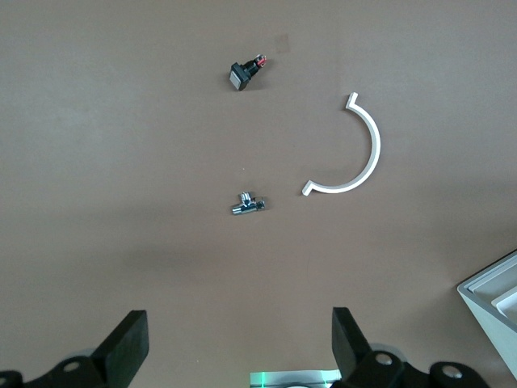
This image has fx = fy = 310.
Would you agree or disagree with calling it a mistake to say the white curved strip is left of the gripper from the camera's view? agree
Which gripper side, right or left, should face the white curved strip for a sideways push, as the camera sees it? right
